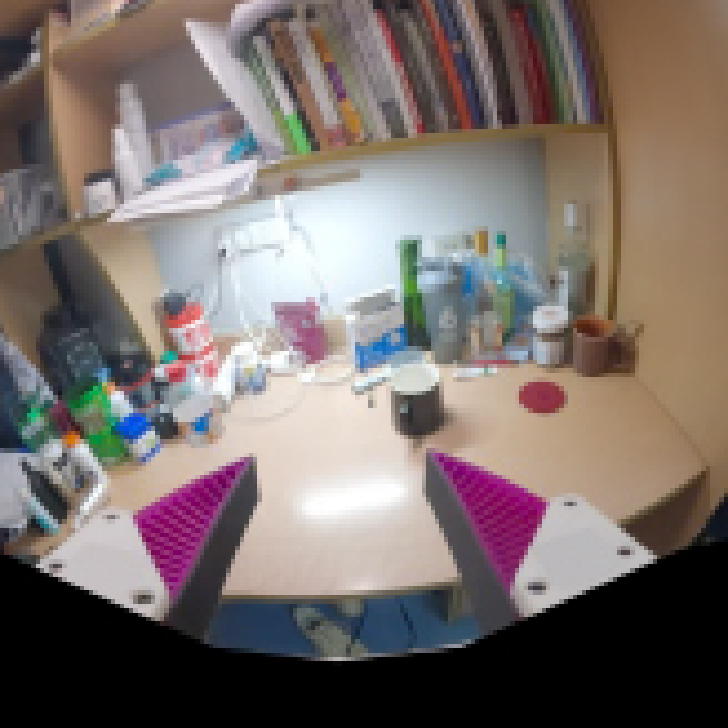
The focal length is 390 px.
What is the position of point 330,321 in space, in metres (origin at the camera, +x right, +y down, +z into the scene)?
(-0.092, -0.116, 1.068)

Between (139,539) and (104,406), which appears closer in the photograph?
(139,539)

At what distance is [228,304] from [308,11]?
2.612 ft

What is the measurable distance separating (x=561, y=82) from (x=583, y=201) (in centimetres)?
27.5

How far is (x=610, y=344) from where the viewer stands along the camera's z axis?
26.36 inches

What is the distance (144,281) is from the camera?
2.584 feet

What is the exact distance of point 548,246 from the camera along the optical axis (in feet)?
3.34

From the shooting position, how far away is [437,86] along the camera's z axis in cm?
51.4

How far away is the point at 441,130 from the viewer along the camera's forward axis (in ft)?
1.83

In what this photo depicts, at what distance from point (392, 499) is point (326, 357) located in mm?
459

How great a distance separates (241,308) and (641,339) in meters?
0.98

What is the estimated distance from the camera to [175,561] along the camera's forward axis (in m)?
0.08

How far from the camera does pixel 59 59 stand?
1.206 feet

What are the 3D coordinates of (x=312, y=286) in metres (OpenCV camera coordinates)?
(-0.139, -0.211, 1.040)

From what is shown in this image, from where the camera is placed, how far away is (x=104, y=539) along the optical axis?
0.08 meters

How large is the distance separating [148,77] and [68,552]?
41.73 inches

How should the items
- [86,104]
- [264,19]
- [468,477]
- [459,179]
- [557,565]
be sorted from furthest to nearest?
[459,179], [86,104], [264,19], [468,477], [557,565]

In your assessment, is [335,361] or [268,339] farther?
[268,339]

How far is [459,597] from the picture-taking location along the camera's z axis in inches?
34.04

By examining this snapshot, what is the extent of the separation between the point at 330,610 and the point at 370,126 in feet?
4.20

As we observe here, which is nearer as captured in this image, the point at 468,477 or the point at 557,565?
the point at 557,565

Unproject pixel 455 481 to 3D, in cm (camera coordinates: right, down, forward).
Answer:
(3.2, 4.2, 12.9)

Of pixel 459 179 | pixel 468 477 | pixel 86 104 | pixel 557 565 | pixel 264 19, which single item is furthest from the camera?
pixel 459 179
